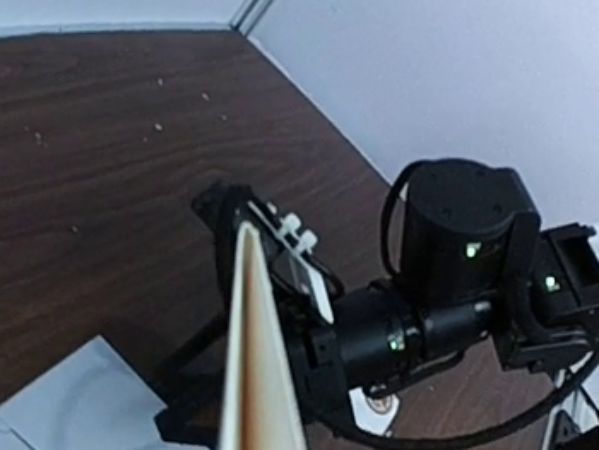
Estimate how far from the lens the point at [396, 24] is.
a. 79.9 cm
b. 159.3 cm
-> a.
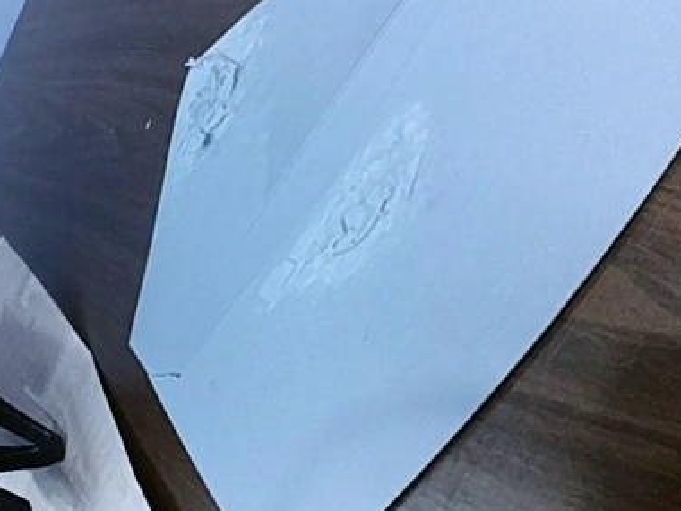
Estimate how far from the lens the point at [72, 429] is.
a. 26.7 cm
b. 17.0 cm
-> a.
